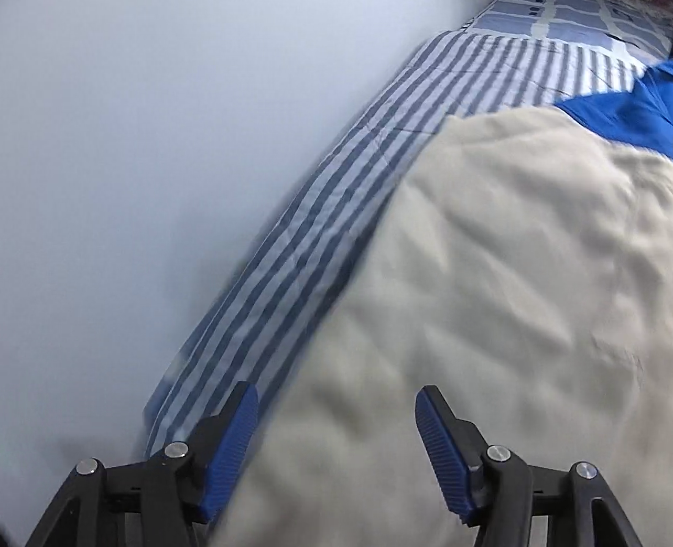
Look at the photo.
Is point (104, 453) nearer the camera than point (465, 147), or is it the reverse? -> Point (465, 147).
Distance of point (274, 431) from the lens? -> About 18.6 cm.
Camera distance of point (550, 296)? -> About 16.8 cm.
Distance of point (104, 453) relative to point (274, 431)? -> About 27.2 cm.
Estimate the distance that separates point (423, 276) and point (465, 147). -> About 11.6 cm.
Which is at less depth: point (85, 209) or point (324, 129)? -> Point (85, 209).
